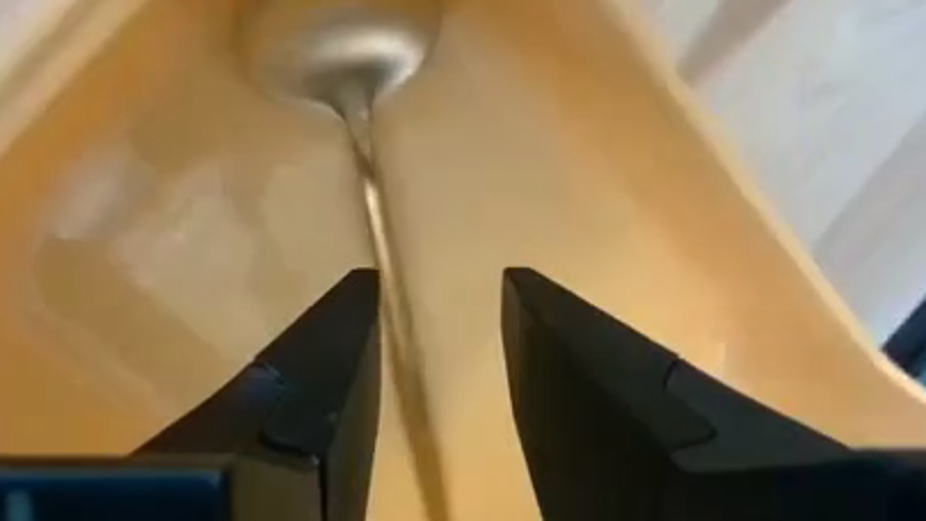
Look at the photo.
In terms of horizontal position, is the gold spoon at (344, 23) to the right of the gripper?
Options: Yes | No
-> No
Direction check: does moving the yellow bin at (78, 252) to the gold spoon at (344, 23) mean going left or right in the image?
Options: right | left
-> right
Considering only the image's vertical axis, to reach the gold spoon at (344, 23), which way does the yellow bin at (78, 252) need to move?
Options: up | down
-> up
